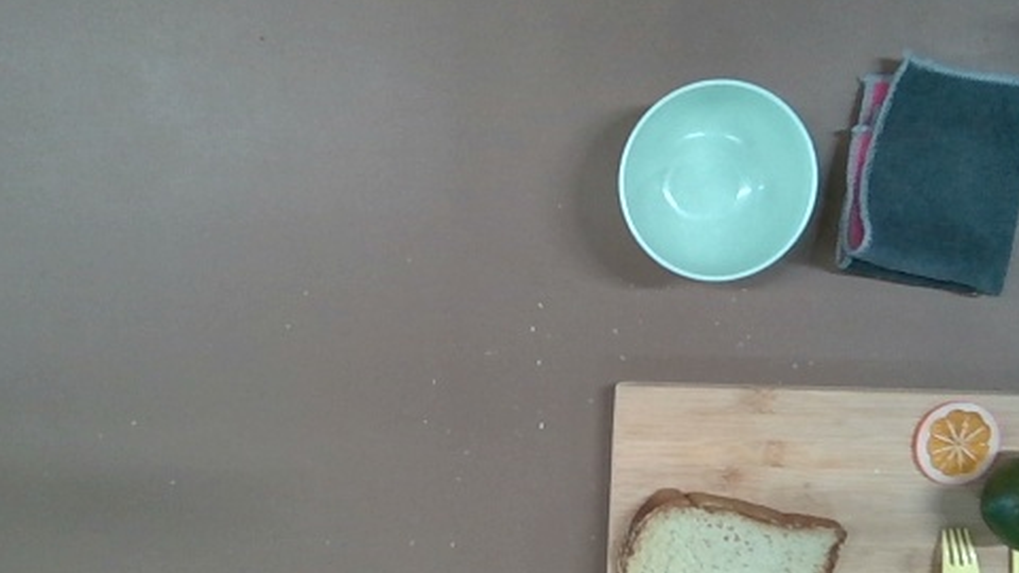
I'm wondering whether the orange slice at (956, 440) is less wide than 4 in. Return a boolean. true
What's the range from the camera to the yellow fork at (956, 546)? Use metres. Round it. about 0.56 m
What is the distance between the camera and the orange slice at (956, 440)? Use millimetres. about 552 mm
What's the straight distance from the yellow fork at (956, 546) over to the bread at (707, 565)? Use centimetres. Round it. about 17 cm
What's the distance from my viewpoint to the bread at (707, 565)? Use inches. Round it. about 22 in
